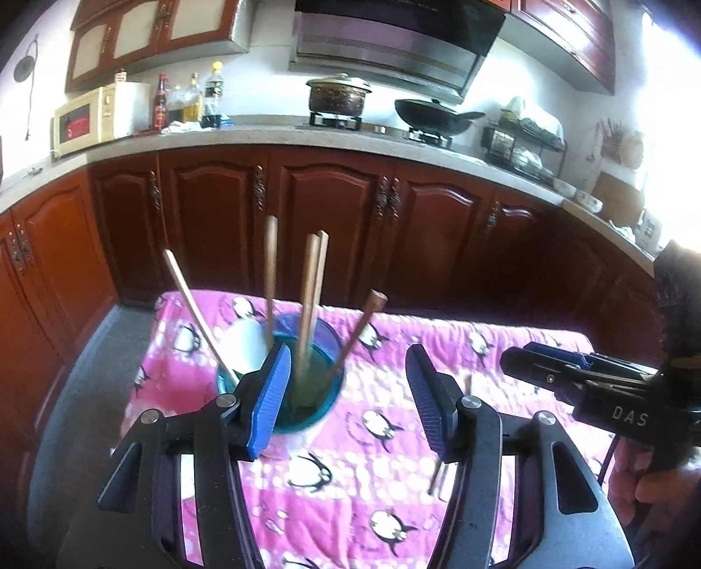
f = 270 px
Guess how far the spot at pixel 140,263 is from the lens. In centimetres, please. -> Somewhere near 88.7 centimetres.
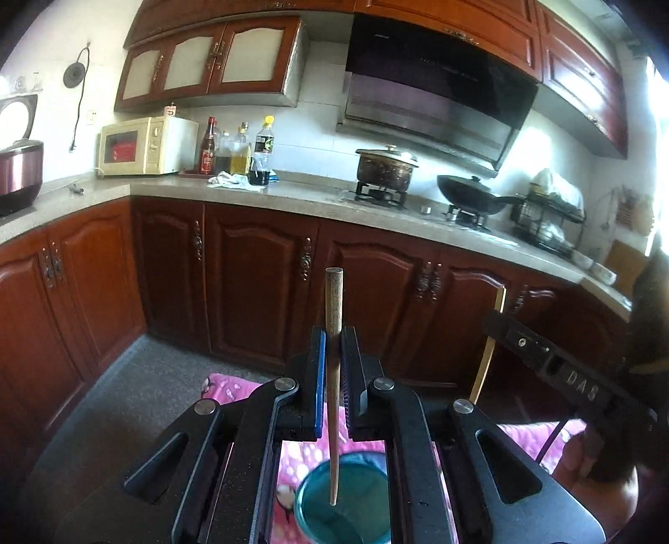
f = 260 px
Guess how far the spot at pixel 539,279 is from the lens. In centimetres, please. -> Somewhere near 78.2 centimetres.
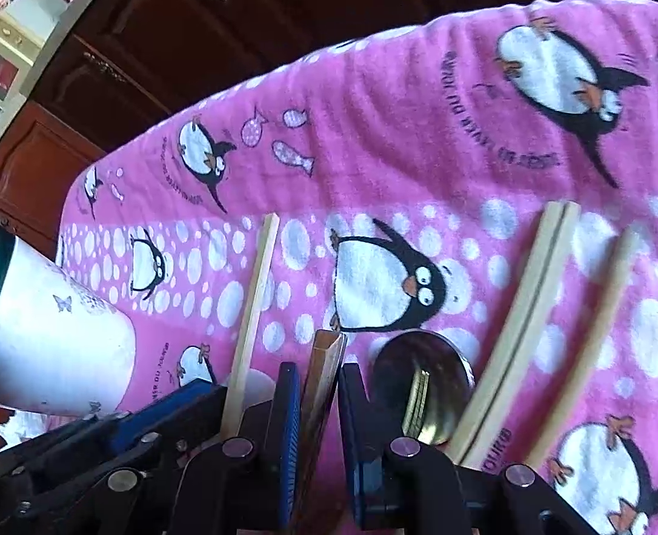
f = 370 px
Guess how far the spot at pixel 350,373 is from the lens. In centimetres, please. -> Somewhere near 11.4 centimetres.
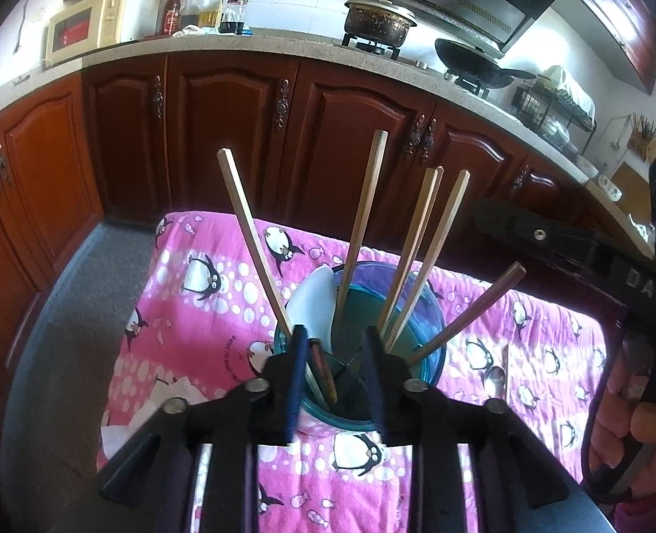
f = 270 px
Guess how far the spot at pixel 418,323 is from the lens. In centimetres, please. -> Somewhere near 20.7 centimetres.
